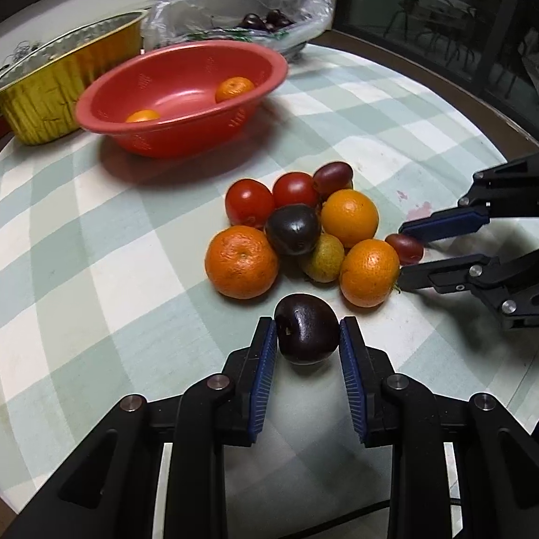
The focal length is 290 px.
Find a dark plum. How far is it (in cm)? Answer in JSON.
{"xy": [307, 335], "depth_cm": 11.2}
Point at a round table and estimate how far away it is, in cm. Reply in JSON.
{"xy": [79, 257], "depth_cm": 15.6}
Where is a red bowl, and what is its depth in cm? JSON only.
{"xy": [164, 138], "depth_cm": 17.7}
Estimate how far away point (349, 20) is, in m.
2.002
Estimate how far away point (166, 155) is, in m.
0.203
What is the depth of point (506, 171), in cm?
15.8
